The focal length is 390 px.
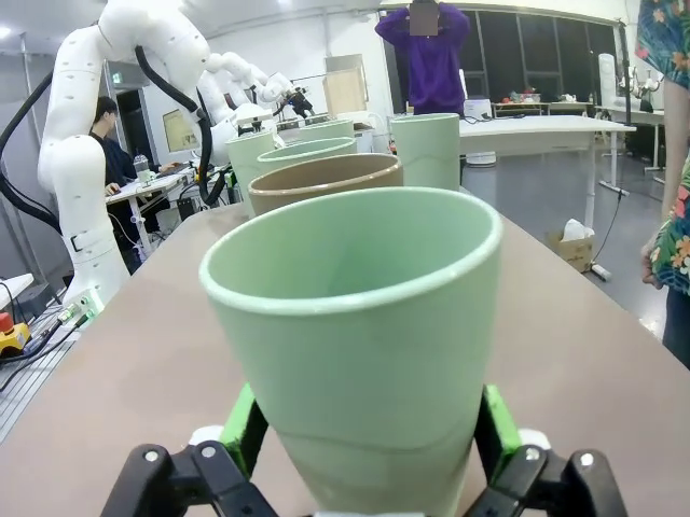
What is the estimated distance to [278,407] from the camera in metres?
0.080

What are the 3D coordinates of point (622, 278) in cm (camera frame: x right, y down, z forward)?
(168.8, 4.2, 193.0)

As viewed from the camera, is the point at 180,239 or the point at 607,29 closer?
the point at 180,239

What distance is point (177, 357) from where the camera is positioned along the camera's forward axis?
35.4 centimetres

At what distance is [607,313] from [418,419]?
1.054ft

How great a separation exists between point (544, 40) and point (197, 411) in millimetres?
6593

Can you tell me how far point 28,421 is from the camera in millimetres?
272

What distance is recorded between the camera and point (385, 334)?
6.4 centimetres

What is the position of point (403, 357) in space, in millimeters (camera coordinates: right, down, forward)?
(10, 15, 67)

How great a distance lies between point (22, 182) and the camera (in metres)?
3.106

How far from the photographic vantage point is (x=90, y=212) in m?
0.658

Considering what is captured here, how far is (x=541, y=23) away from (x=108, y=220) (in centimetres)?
644.0

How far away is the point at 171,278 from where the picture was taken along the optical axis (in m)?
0.540

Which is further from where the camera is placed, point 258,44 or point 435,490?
point 258,44

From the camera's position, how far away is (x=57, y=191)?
0.604 meters

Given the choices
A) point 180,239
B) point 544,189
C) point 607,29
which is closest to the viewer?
point 180,239

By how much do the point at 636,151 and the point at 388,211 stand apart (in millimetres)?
5944
